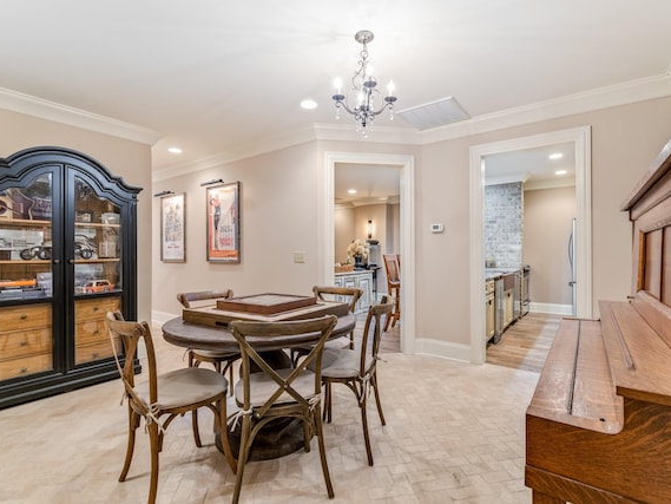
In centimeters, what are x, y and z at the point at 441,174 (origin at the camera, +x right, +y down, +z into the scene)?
(111, -81, 370)

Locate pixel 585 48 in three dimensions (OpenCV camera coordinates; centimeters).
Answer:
(160, -130, 225)

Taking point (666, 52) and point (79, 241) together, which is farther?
point (79, 241)

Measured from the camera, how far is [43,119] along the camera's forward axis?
3178 millimetres

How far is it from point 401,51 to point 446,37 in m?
0.29

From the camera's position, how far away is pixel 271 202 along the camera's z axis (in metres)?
4.18

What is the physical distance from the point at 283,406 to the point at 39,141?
10.5ft

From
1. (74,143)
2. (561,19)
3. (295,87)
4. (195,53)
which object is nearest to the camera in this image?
(561,19)

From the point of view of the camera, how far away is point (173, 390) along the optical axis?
1.74 metres

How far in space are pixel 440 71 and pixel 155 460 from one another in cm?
286

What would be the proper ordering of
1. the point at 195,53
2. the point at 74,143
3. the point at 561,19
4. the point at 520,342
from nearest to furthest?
1. the point at 561,19
2. the point at 195,53
3. the point at 74,143
4. the point at 520,342

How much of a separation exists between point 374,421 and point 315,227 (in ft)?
6.65

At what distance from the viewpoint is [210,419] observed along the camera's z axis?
244 cm

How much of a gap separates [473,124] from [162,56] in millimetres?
2706

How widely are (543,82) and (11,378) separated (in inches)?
179

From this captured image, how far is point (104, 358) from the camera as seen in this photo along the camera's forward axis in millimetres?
3205

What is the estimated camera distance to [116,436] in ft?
7.36

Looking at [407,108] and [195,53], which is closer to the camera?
[195,53]

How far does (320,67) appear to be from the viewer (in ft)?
8.29

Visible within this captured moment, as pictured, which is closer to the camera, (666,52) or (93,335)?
(666,52)

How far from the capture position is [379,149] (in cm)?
381

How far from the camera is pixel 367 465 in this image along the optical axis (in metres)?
1.89

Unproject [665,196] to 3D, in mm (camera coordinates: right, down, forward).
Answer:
(971, -163, 1021)
